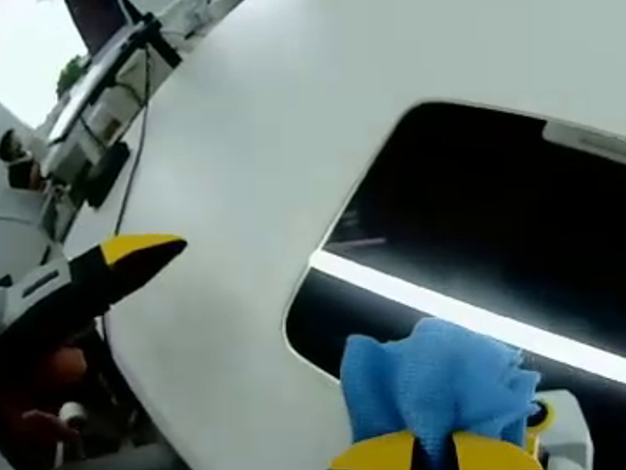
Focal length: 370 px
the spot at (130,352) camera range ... 261 millimetres
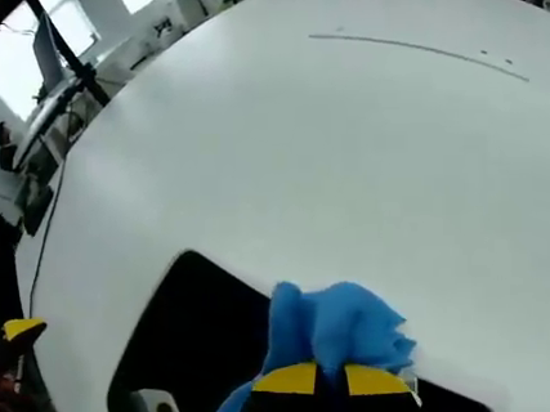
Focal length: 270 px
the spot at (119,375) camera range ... 154 millimetres
